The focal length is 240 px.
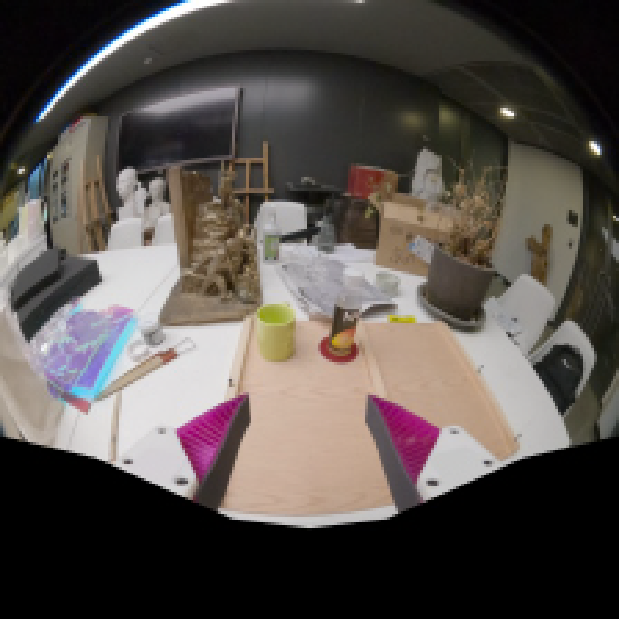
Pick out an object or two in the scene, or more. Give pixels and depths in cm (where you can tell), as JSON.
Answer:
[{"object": "colourful patterned sheet", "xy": [89, 349]}, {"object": "small yellow-green plastic cup", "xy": [277, 332], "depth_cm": 45.3}, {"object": "white table", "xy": [167, 346], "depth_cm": 48.9}, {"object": "tan cardboard sheet", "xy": [319, 429], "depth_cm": 36.7}, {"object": "wooden model", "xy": [214, 250]}]

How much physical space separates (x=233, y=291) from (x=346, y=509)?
56.8cm

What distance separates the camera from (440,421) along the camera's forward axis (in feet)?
1.237

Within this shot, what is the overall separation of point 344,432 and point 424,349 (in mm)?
317

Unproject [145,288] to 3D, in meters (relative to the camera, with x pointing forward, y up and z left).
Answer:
(0.695, 0.068, 0.579)

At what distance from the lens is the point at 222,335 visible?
1.791 feet

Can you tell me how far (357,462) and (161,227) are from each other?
1.623m

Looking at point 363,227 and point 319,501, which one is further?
point 363,227

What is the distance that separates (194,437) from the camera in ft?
0.301

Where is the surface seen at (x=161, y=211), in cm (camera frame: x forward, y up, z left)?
(187.1, 93.9, 144.9)

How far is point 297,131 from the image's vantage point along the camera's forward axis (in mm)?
1952

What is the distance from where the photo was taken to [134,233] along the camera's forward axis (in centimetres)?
139.7

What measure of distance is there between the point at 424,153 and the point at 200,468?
2.628 meters

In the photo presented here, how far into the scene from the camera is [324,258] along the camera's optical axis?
0.967m

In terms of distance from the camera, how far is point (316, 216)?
81.10 inches

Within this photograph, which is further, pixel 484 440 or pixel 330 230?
pixel 330 230

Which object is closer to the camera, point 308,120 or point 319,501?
point 319,501

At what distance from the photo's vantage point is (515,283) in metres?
1.166
